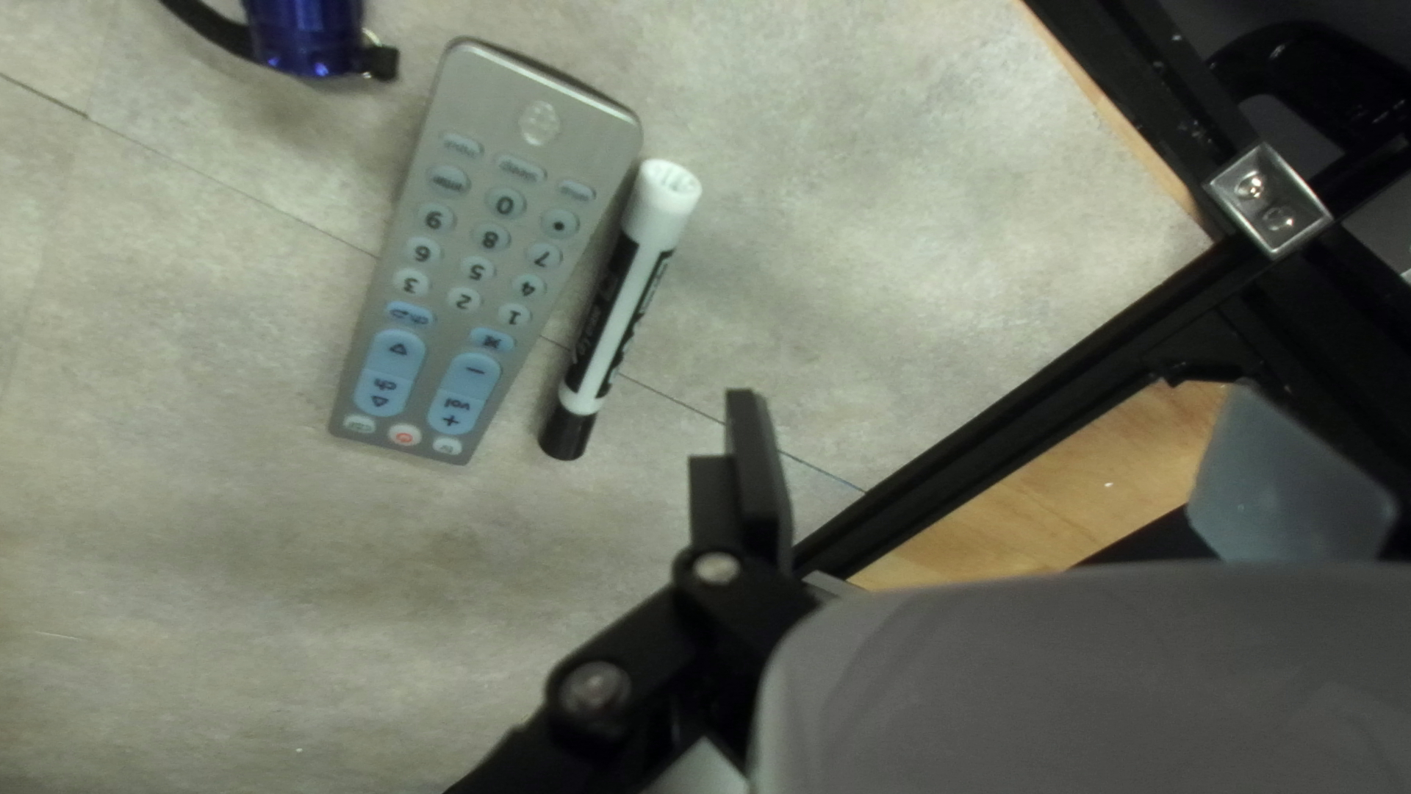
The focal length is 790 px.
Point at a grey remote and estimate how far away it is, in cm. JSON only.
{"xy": [492, 251], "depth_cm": 21.3}
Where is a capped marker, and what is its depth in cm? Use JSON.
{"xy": [616, 308], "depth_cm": 24.3}
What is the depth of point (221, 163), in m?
0.216
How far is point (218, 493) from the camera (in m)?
0.314
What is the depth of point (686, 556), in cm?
10.9
